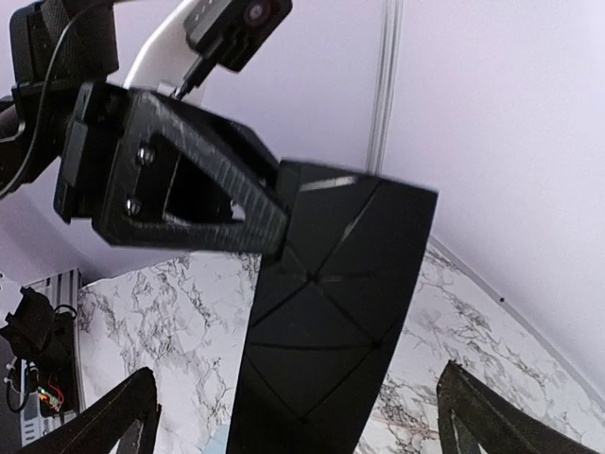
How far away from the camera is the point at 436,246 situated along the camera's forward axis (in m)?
0.655

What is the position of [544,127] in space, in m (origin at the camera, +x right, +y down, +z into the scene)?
(0.397, -0.155, 0.399)

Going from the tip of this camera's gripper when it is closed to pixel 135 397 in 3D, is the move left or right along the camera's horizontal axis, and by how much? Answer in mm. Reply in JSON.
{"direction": "left", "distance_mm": 47}

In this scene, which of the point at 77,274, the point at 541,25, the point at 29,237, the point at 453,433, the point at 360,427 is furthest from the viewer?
the point at 77,274

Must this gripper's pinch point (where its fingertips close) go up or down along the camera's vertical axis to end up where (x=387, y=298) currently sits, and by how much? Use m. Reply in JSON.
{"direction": "up", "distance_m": 0.028}

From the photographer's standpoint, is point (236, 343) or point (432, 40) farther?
point (432, 40)

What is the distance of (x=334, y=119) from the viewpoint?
2.265 ft

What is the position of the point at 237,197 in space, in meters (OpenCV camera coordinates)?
(-0.019, -0.009, 0.109)

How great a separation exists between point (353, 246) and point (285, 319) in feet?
0.110

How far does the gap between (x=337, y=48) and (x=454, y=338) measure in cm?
58.5

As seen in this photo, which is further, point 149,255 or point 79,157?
point 149,255

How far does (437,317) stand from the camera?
507 millimetres

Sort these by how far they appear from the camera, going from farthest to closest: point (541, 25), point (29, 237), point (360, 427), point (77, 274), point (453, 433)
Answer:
point (77, 274), point (29, 237), point (541, 25), point (360, 427), point (453, 433)

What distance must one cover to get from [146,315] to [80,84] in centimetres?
44.3

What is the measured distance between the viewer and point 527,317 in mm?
498

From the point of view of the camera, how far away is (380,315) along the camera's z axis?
0.100 metres

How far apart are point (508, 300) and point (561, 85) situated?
0.409 metres

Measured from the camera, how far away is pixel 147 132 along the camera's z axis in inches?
4.45

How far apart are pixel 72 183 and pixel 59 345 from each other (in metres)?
0.442

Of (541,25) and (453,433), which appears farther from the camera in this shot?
(541,25)

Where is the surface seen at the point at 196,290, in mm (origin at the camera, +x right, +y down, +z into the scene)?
(-174, 117, 552)

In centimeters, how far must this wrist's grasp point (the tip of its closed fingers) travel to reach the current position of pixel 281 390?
1.8

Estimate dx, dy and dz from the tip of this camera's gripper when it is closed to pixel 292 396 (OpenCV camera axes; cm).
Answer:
(-0.2, 1.1, 1.4)

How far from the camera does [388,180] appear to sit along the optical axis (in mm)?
96

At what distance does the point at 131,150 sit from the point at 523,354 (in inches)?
23.91

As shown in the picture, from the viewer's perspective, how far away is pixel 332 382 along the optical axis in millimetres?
104

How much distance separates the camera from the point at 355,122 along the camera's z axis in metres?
0.722
